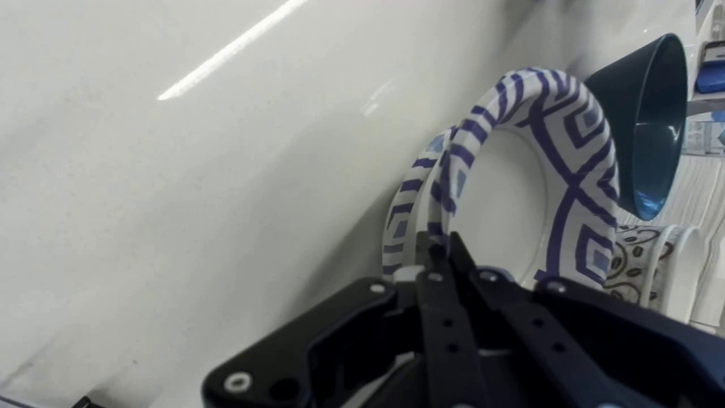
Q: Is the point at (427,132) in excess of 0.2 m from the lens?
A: Yes
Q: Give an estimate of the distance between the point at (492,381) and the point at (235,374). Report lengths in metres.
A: 0.054 m
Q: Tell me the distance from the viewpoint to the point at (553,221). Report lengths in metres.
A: 0.250 m
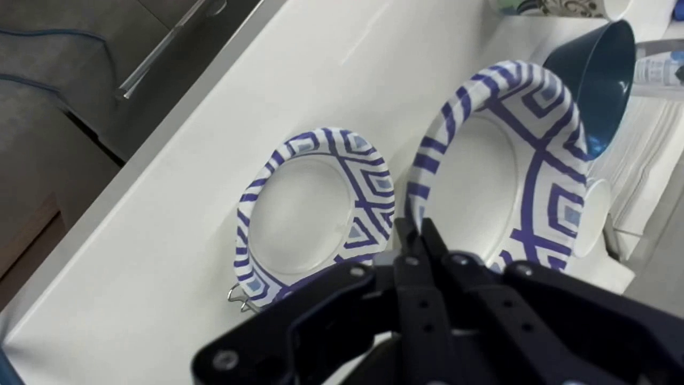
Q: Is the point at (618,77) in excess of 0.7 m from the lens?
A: No
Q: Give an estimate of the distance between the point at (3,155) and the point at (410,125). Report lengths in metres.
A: 0.917 m
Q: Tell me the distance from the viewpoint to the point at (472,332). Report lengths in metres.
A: 0.099 m
